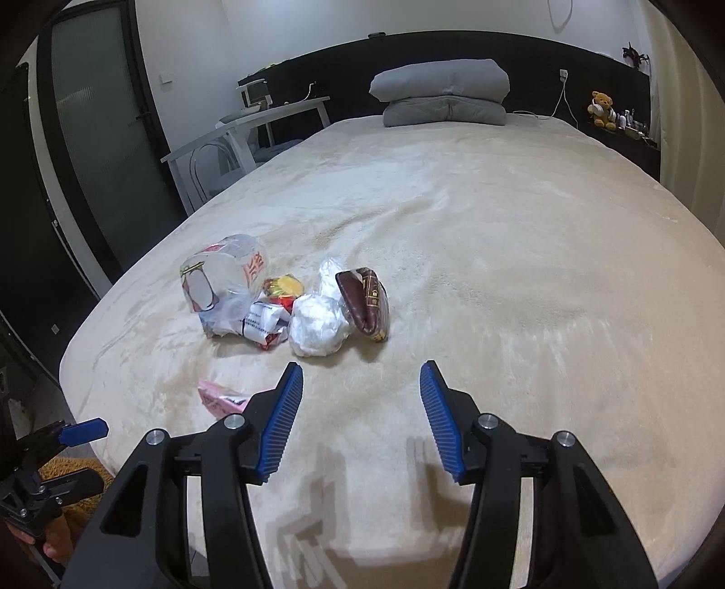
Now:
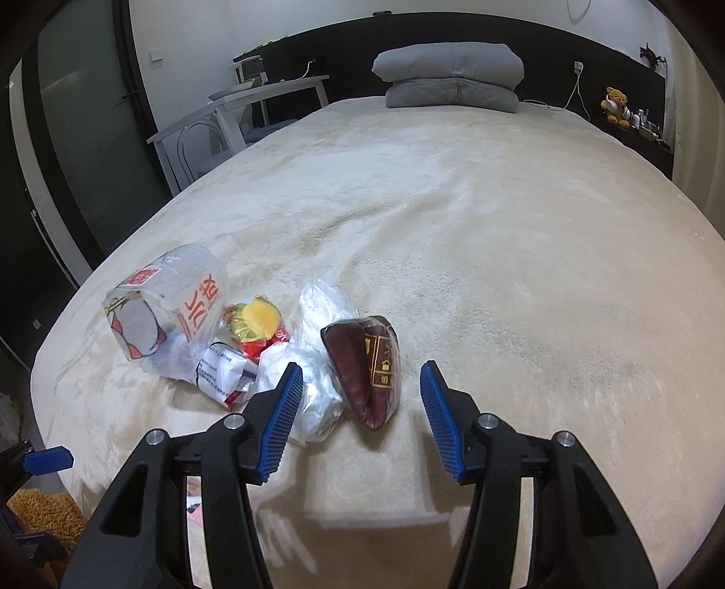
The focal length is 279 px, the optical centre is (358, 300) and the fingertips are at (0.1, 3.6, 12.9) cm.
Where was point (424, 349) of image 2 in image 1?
[406, 301]
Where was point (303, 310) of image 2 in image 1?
[322, 276]
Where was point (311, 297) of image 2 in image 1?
[327, 267]
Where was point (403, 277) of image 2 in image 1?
[391, 258]
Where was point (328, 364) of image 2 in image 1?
[339, 303]
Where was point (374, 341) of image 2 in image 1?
[367, 279]
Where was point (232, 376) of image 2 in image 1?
[272, 319]
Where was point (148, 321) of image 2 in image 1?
[206, 288]
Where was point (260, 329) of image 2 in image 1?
[291, 291]
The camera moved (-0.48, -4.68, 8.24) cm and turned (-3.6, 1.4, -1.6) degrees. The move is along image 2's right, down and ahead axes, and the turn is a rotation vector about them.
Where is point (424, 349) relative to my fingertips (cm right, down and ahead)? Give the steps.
Match in image 1: (406, 301)
Lens distortion: small
Without the rotation = (406, 301) rotated by (3.6, -1.4, 1.6) degrees = (399, 285)
Disparity in y = 285 − 349 = -64 px
Pixels from centre = 285 − 300 = -15 px
Depth = (focal length × move down − pixels from centre × move ahead) / disparity = (279 × (-4.68) − (-15) × 8.24) / (-64) = (-1305.72 − (-123.6)) / (-64) = -1182.12 / (-64) = 18.5 cm
Right of the camera ≈ 4.5 cm
Down from the camera ≈ 3.4 cm
From the fingertips = (right, down, depth) − fingertips = (4.5, 3.4, 18.5) − (0.1, 3.6, 12.9) = (4.4, -0.2, 5.6) cm
Between the fingers? no
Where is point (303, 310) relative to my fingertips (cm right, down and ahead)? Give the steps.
Match in image 1: (322, 276)
Lens distortion: small
Without the rotation = (322, 276) rotated by (3.6, -1.4, 1.6) degrees = (316, 257)
Disparity in y = 257 − 310 = -53 px
Pixels from centre = 257 − 300 = -43 px
Depth = (focal length × move down − pixels from centre × move ahead) / disparity = (279 × (-4.68) − (-43) × 8.24) / (-53) = (-1305.72 − (-354.32)) / (-53) = -951.4 / (-53) = 18.0 cm
Right of the camera = (x − centre x) × depth / focal length = (303 − 358) × 18.0 / 279 = -3.5 cm
Down from the camera = (y − centre y) × depth / focal length = (310 − 300) × 18.0 / 279 = 0.6 cm
From the fingertips = (right, down, depth) − fingertips = (-3.5, 0.6, 18.0) − (0.1, 3.6, 12.9) = (-3.6, -3.0, 5.1) cm
Between the fingers? no
